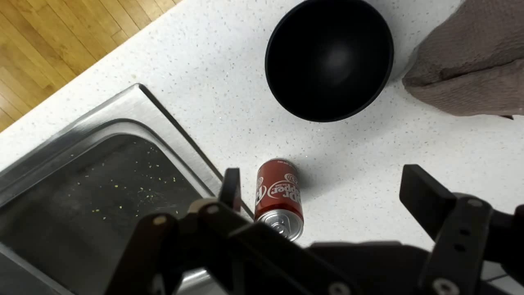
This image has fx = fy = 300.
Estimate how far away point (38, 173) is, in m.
0.420
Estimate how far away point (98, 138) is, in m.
0.394
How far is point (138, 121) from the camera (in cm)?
38.5
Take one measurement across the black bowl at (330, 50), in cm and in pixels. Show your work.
Physical span ≈ 12.4 cm
Opposite edges: (265, 60), (392, 60)
Span in the image = 392 - 265 = 127 px
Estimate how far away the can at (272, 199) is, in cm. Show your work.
Physical span ≈ 5.4 cm
Opposite edges: (256, 199), (300, 199)
Span in the image = 300 - 256 = 44 px
Distance = focal length * physical span / span in the image = 300 * 5.4 / 44 = 36.8 cm
